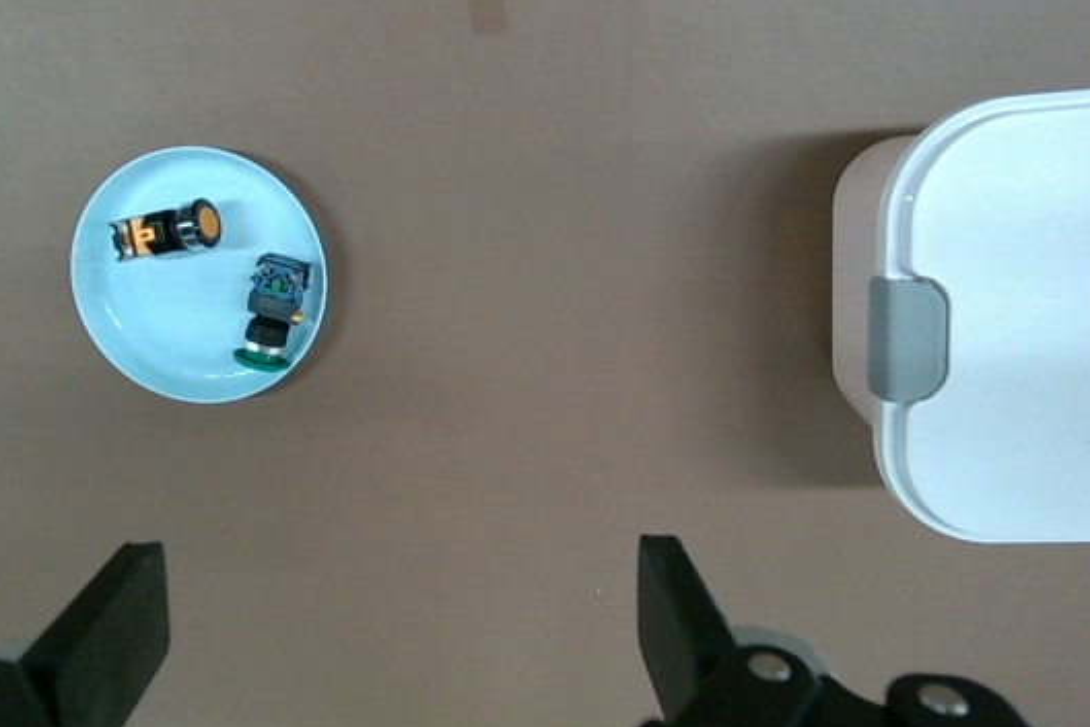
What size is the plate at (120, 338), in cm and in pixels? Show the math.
Physical size ≈ 18.7 cm
Edges: (105, 180), (293, 368)
Apparent size = √((293 − 105)² + (368 − 180)²) = 266 px
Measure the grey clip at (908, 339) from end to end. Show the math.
Physical size ≈ 6.5 cm
Edges: (908, 279), (908, 404)
Apparent size = 404 − 279 = 125 px
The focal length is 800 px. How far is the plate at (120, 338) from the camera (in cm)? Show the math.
Depth = focal length × physical size ÷ apparent size = 800 × 18.7 ÷ 266 = 56.2 cm
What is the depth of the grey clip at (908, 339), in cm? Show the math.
Depth = focal length × physical size ÷ apparent size = 800 × 6.5 ÷ 125 = 41.6 cm
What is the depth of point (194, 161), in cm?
56.5
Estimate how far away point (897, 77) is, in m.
0.524
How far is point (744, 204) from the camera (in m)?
0.544
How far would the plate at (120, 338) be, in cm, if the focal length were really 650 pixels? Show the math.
Depth = focal length × physical size ÷ apparent size = 650 × 18.7 ÷ 266 = 45.7 cm
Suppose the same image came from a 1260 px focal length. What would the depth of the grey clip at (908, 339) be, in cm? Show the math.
Depth = focal length × physical size ÷ apparent size = 1260 × 6.5 ÷ 125 = 65.5 cm
